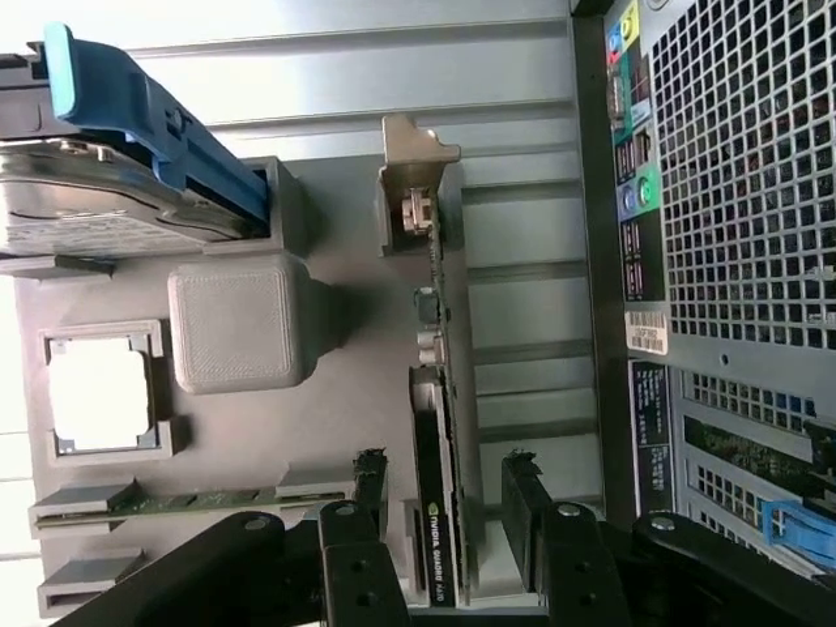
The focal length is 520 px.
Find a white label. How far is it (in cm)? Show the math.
Pixel: (645, 327)
Edges: (646, 311), (646, 352)
Apparent size = 352 - 311 = 41 px
Real size ≈ 1.8 cm
Distance from the camera = focal length × real size / apparent size = 520 × 1.8 / 41 = 22.8 cm
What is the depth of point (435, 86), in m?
0.252
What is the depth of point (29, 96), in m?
0.097
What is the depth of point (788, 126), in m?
0.136
